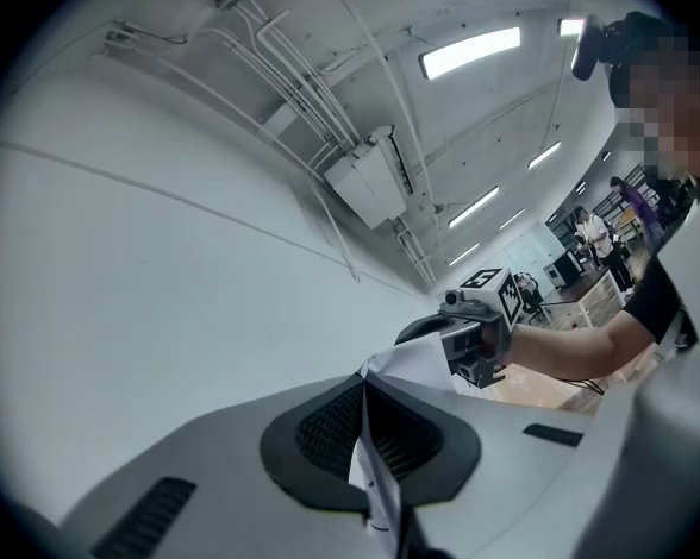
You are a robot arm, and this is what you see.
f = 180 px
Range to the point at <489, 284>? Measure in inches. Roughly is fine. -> About 8 inches.
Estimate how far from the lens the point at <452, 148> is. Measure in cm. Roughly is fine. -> About 216 centimetres.
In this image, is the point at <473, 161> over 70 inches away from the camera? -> Yes.
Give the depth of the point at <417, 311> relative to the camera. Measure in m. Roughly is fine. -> About 2.29 metres.
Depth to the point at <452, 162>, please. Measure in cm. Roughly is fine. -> About 244 centimetres.
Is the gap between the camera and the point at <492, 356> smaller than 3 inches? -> No.
